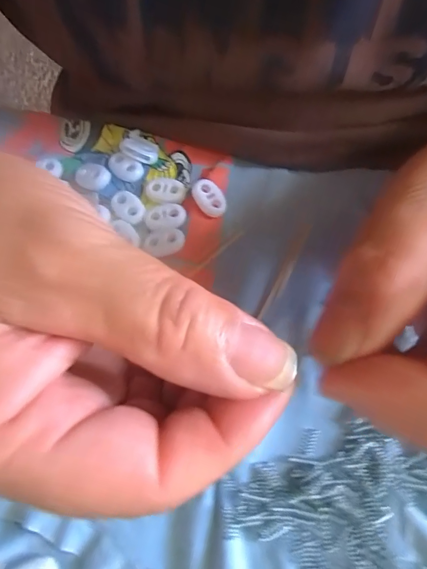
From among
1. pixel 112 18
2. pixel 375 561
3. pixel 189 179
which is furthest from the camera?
pixel 189 179

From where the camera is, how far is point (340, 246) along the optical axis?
189 mm

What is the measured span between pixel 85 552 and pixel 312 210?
0.194 metres

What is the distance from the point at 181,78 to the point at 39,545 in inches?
8.51

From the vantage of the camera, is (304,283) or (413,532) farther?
(304,283)

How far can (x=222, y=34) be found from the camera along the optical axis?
15.7cm

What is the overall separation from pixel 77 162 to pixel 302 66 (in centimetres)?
13.9

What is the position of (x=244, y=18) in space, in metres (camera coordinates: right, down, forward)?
(0.013, -0.107, 0.152)

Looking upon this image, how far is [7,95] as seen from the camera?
1.003 metres

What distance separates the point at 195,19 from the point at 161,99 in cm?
4.8

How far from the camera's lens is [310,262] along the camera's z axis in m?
0.193

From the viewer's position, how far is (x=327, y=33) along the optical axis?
0.490ft

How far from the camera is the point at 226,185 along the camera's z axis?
0.214 metres

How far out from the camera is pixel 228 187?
0.213 meters

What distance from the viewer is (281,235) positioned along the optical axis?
19.9cm

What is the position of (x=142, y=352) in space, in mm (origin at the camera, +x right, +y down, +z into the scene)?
(-15, 14, 75)

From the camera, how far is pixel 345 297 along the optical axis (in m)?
0.095

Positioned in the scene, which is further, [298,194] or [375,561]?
[298,194]

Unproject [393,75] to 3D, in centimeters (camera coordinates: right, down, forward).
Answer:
(8.0, -9.3, 16.6)

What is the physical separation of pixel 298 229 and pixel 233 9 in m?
0.101

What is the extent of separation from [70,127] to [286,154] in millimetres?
136

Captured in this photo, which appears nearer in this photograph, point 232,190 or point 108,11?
point 108,11

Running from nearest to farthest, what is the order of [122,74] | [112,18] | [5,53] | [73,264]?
[73,264] < [112,18] < [122,74] < [5,53]
